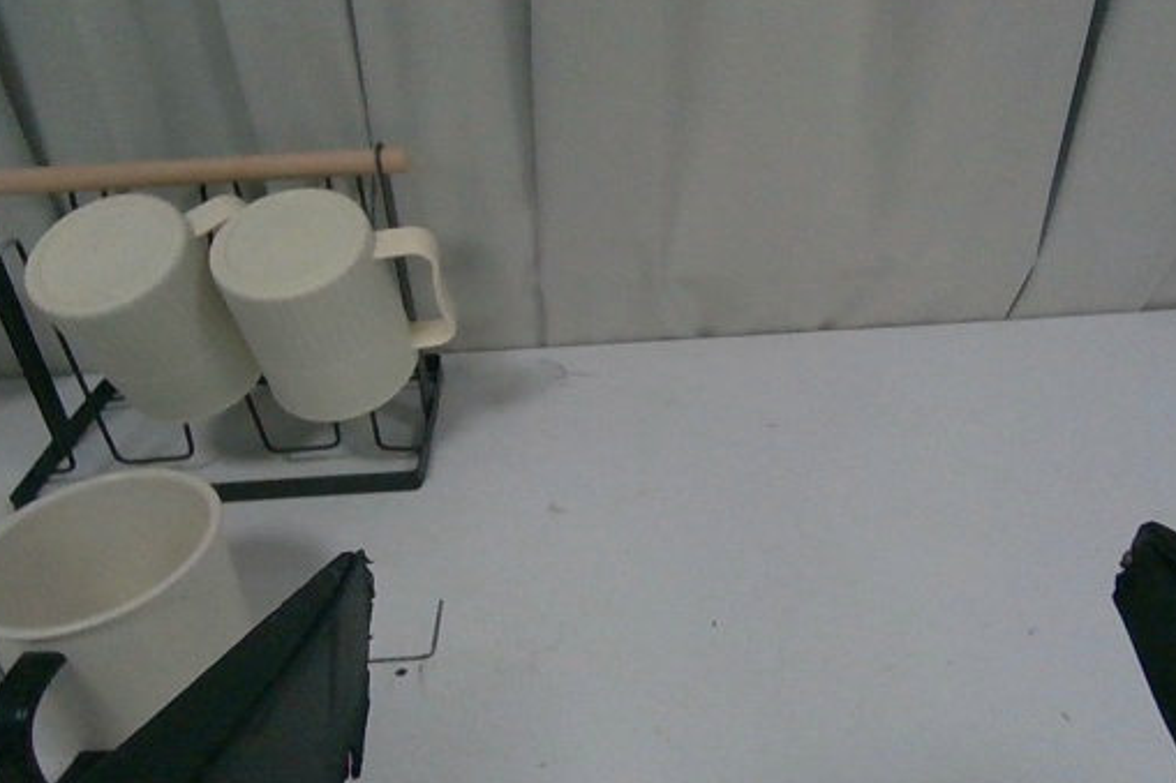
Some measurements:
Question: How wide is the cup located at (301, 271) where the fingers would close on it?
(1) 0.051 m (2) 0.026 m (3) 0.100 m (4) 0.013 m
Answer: 3

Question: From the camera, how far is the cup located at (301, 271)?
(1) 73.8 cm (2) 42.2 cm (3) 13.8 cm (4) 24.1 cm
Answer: 2

